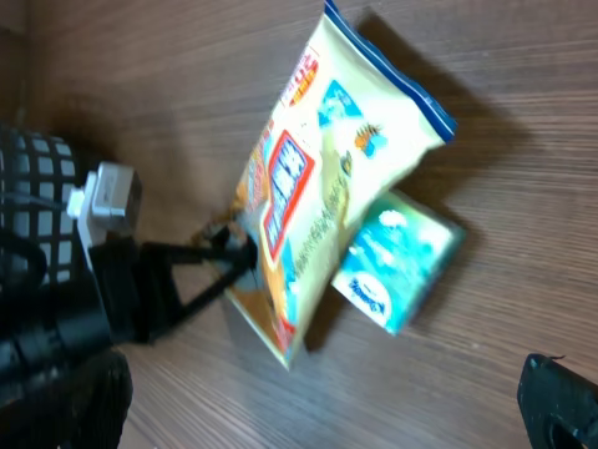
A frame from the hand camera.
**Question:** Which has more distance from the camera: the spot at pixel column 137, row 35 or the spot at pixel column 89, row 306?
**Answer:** The spot at pixel column 137, row 35 is the more distant one.

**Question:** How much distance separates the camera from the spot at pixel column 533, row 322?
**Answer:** I'd estimate 0.210 meters.

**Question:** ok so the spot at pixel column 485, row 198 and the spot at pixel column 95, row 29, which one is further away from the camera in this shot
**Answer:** The farther one is the spot at pixel column 95, row 29.

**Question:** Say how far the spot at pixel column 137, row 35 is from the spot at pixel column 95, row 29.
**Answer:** Approximately 0.108 meters.

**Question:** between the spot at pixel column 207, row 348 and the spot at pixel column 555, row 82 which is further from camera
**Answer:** The spot at pixel column 207, row 348, I'd say.

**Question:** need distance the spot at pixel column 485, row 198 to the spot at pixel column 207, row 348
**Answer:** Looks like 0.293 meters.

